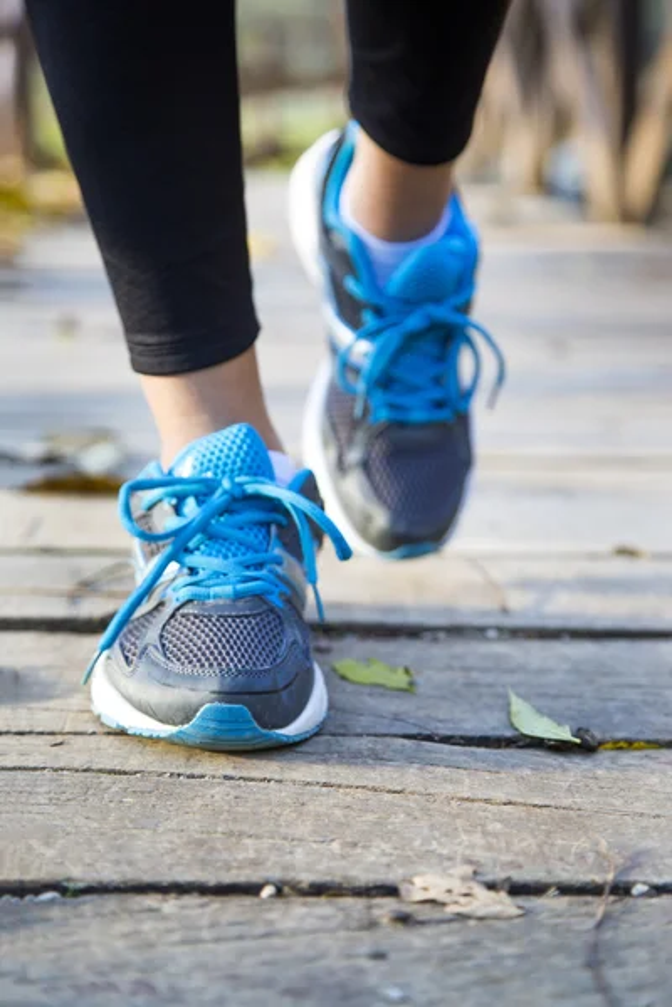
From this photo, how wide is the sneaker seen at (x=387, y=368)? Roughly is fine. About 10 centimeters across.
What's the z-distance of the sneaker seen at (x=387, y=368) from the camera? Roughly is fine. Close to 101 centimeters.
